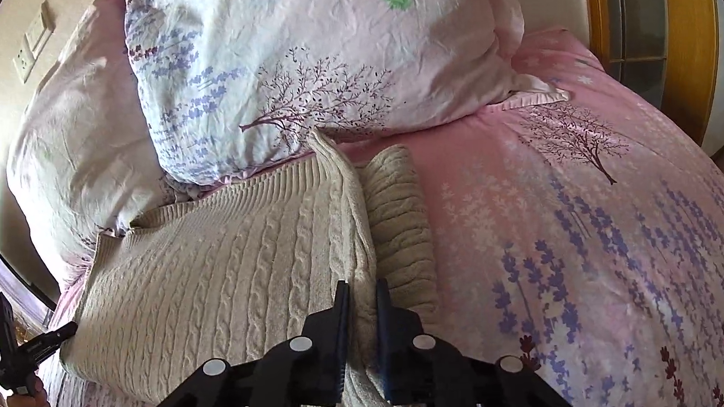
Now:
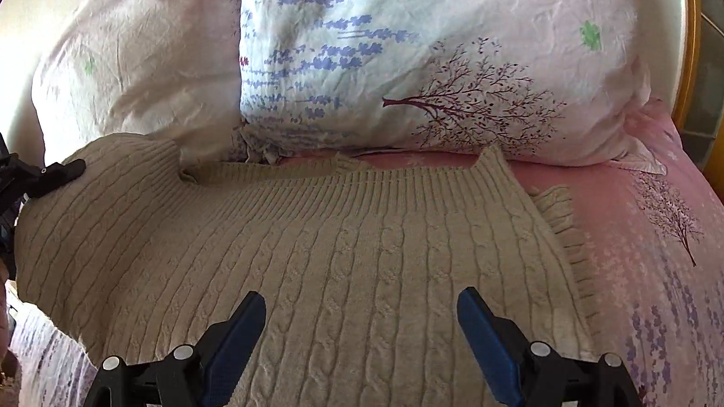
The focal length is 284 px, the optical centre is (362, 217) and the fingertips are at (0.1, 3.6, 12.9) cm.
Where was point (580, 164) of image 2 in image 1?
[446, 121]
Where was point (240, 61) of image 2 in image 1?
[147, 126]
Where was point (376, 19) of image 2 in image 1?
[215, 67]
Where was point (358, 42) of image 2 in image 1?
[209, 90]
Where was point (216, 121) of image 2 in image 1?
[146, 177]
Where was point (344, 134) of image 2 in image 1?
[227, 162]
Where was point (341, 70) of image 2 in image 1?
[206, 114]
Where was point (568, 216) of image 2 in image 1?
[391, 175]
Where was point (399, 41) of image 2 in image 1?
[235, 77]
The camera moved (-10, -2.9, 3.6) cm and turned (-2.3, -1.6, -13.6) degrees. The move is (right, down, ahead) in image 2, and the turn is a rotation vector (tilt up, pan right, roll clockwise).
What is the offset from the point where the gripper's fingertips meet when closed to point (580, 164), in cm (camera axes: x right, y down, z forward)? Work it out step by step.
Same point in image 1: (446, 121)
Lens distortion: too large to triangulate
Depth ≈ 20.7 cm
Right of the camera ≈ 20.6 cm
Down from the camera ≈ -5.0 cm
From the fingertips = (right, down, depth) - fingertips = (20.6, -5.0, 20.7) - (0.1, 3.6, 12.9) = (20.5, -8.6, 7.8) cm
If I closed now, would that point be between the fingertips? no
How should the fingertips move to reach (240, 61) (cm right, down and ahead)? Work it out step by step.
Same point in image 1: (147, 126)
Lens distortion: too large to triangulate
Depth ≈ 21.9 cm
Right of the camera ≈ -11.5 cm
Down from the camera ≈ -14.7 cm
From the fingertips = (right, down, depth) - fingertips = (-11.5, -14.7, 21.9) - (0.1, 3.6, 12.9) = (-11.6, -18.3, 9.0) cm
If I closed now, would that point be between the fingertips? no
